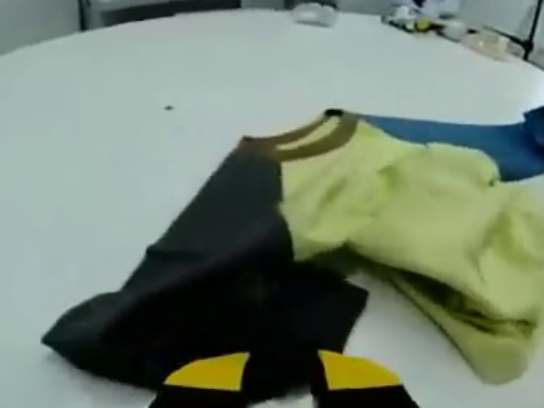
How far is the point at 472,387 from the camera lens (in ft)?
0.496

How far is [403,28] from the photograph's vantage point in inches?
42.65

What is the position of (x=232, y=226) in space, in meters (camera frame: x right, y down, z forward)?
(-0.026, 0.015, 0.220)

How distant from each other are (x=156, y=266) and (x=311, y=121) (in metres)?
0.247

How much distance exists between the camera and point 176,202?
0.818 ft

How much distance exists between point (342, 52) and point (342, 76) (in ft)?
0.569

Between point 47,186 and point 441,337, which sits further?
point 47,186

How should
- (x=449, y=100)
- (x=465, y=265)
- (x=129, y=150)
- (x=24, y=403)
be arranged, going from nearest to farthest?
1. (x=24, y=403)
2. (x=465, y=265)
3. (x=129, y=150)
4. (x=449, y=100)

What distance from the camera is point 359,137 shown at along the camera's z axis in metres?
0.337

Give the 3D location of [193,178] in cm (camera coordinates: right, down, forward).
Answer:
(-6.4, -2.1, 27.4)

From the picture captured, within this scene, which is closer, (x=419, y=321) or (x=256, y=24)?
(x=419, y=321)

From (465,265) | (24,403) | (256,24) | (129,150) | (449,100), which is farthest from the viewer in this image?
(256,24)

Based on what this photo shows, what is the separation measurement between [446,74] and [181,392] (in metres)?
0.779

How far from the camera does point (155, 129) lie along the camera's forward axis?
12.96 inches

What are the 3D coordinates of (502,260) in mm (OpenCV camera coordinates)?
(172, 43, 210)

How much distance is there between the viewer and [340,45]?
0.691 meters

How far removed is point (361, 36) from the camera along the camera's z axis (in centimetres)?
82.9

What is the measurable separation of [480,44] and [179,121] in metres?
1.362

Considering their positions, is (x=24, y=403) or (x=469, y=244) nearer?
(x=24, y=403)

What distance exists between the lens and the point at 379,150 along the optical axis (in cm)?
31.8

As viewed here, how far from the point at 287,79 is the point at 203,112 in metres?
0.162

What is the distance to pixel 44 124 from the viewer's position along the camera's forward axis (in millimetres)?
326

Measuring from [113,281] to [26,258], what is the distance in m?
0.073
